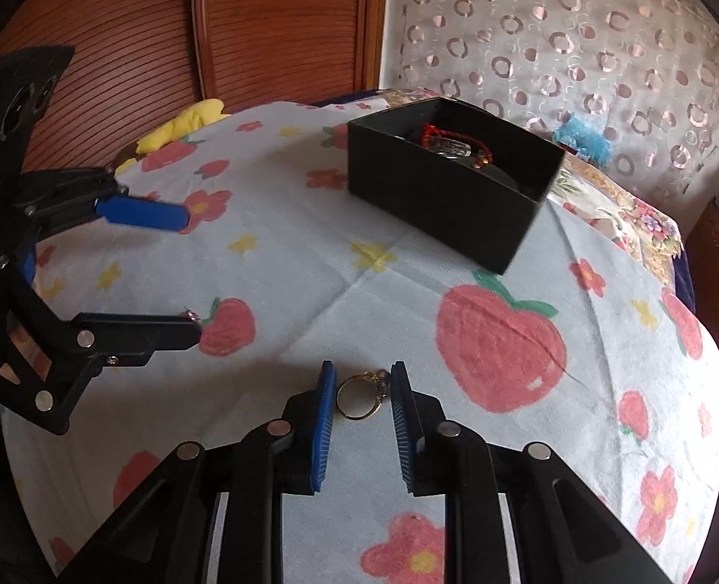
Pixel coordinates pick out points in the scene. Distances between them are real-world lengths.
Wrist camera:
Say how far the point at <236, 201> is from the point at <538, 103>. Reply in plain English.
The direct distance between the point at <236, 201> and the point at <538, 103> works out to 1992mm.

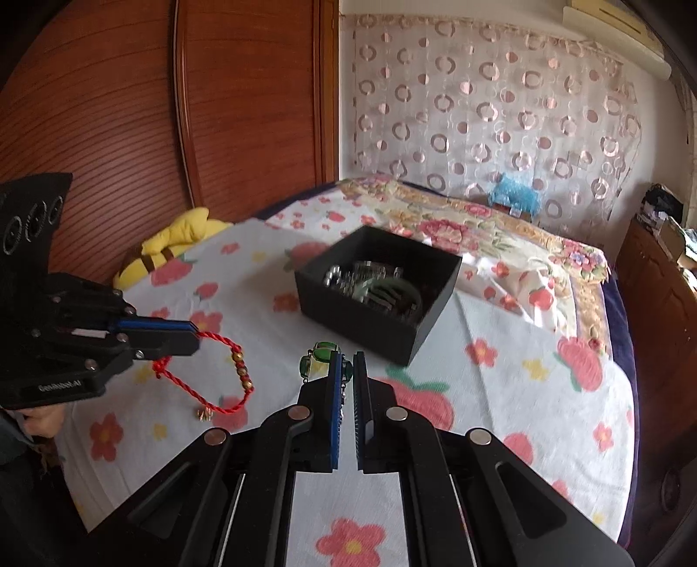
Say how far the point at <321, 156> is from the point at <435, 452>. Reply in plain English.
The direct distance between the point at <321, 156> and the point at <435, 452> works out to 1439mm.

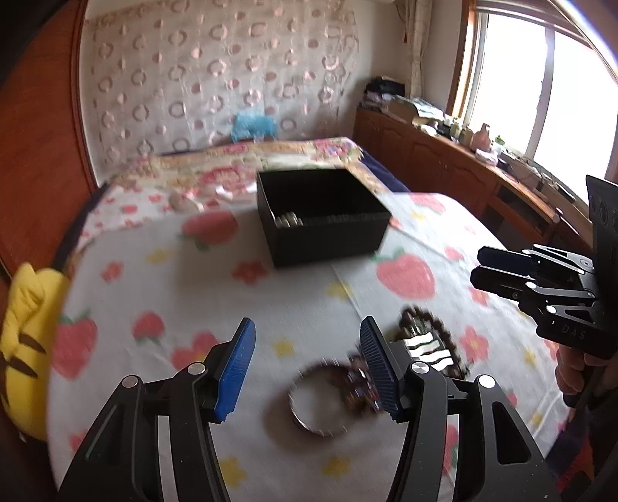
Say how far the point at <229, 439> is from the point at <170, 115>. Reply in plain English.
The direct distance between the point at <229, 439> and the point at <170, 115> works out to 2091mm.

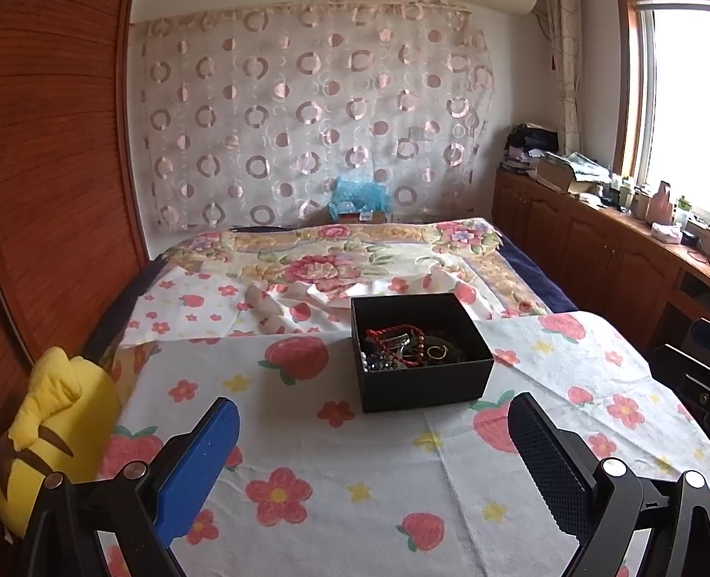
Say how far the point at <97, 335> is from the point at <335, 219>. Reply in plain English.
The direct distance between the point at <97, 335> and the point at <335, 219> works out to 1503mm.

